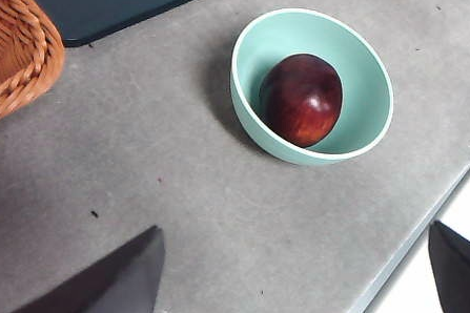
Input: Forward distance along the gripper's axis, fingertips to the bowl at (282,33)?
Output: 26.0 cm
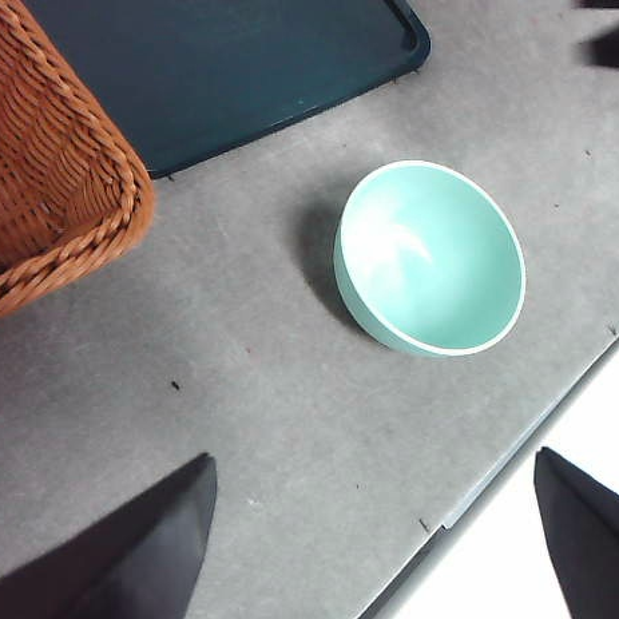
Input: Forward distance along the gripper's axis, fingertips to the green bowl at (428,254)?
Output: 29.6 cm
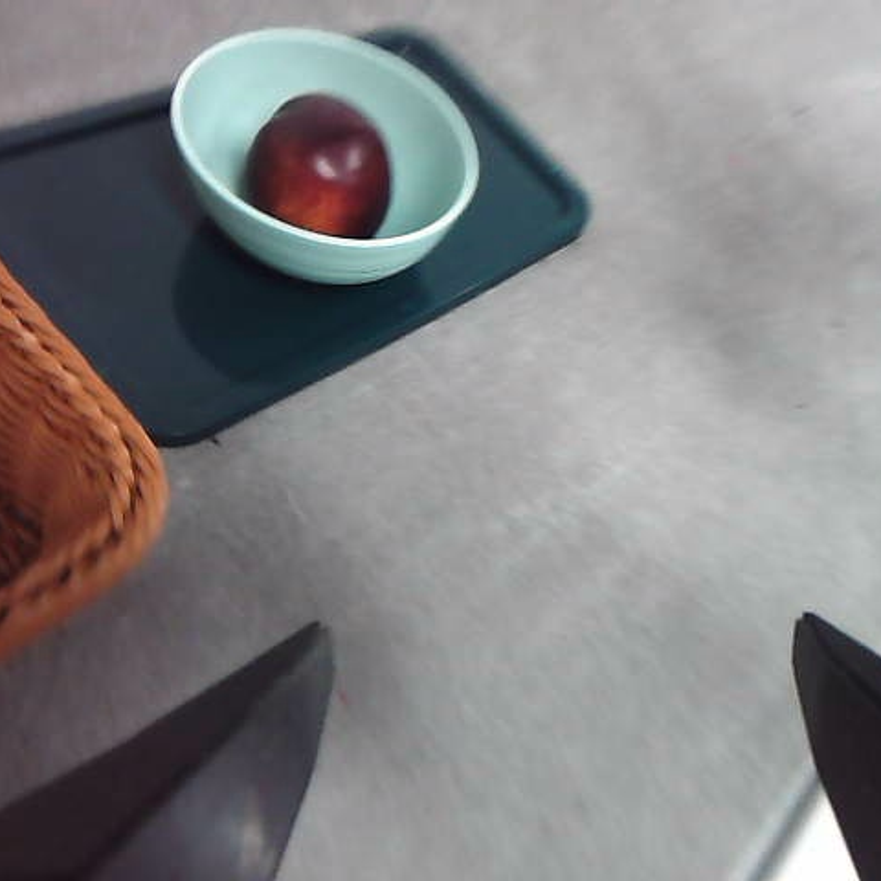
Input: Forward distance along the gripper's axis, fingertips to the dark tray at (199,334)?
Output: 22.9 cm
